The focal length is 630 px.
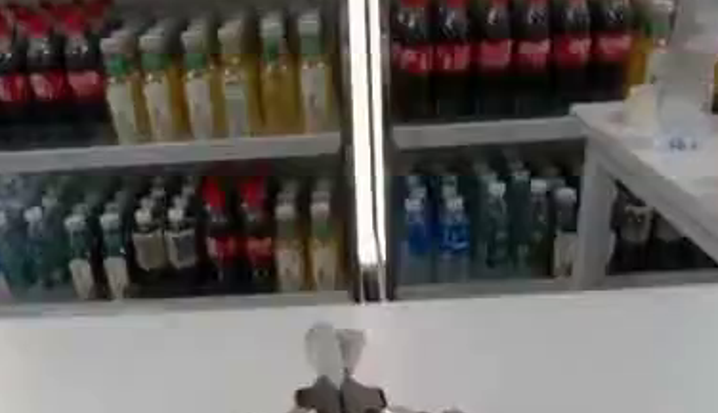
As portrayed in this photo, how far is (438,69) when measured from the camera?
1.174 metres

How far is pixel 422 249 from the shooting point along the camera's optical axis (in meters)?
1.260

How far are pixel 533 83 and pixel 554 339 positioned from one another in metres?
0.833

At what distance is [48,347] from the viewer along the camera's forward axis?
1.452 ft

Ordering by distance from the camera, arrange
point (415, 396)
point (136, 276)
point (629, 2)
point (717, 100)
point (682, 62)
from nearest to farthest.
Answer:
point (415, 396)
point (682, 62)
point (717, 100)
point (629, 2)
point (136, 276)

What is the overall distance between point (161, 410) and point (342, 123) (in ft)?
2.730

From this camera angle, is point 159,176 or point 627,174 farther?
point 159,176

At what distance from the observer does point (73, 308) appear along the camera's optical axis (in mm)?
1264

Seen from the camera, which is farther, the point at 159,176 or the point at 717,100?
the point at 159,176

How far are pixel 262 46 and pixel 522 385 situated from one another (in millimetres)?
907

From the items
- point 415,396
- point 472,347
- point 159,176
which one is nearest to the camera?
point 415,396

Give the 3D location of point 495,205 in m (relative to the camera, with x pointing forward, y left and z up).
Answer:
(1.230, -0.259, 0.000)

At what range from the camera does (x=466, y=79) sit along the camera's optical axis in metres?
1.192

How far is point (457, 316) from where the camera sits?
18.33 inches

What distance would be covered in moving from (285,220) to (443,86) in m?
0.390

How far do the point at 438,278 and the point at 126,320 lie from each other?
0.884 m

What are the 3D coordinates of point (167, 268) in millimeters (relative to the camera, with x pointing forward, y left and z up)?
(1272, 395, -127)

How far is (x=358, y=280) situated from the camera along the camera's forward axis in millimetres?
1237

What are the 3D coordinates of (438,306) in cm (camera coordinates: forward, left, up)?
(47.8, -5.9, -7.6)

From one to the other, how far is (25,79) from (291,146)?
0.505 m

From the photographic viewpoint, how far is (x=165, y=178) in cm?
142.7

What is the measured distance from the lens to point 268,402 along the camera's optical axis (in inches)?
14.95

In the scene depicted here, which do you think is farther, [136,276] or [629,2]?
[136,276]
